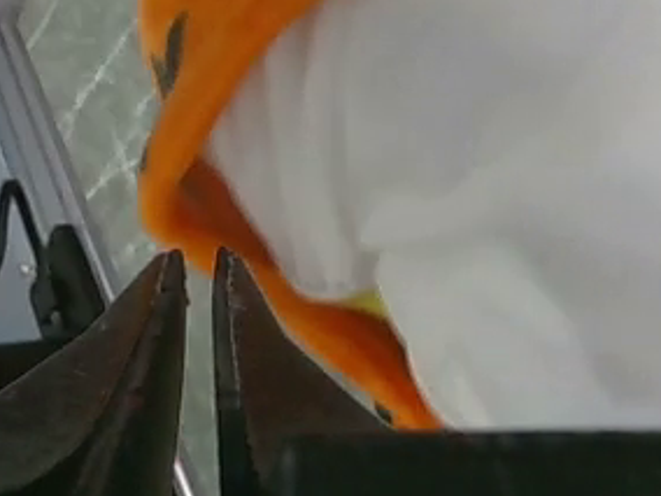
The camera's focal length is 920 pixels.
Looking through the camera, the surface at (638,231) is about 6.0 in away.
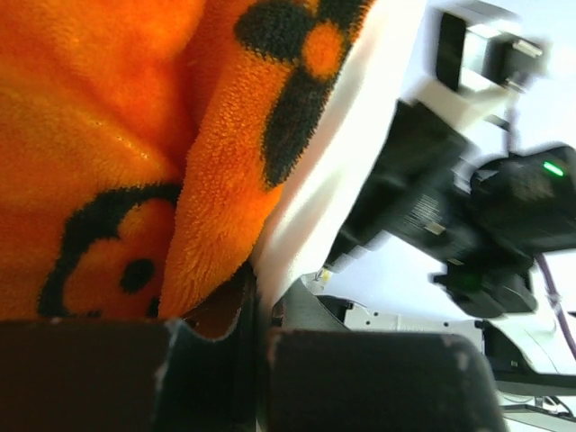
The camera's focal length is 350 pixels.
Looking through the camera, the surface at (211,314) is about 3.2 in away.
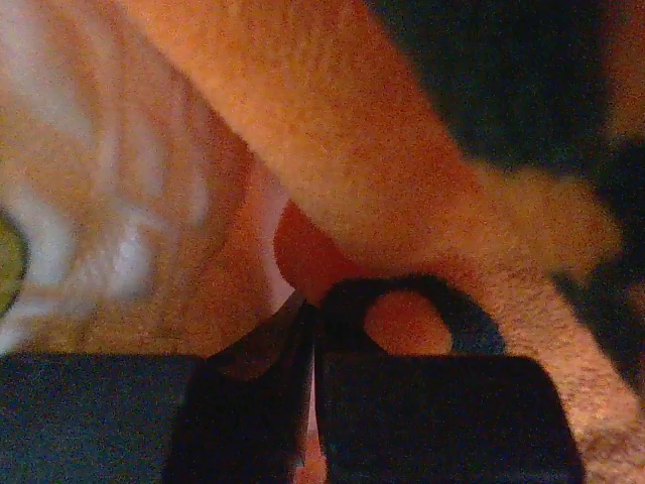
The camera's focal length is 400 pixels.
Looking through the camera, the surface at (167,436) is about 1.2 in away.
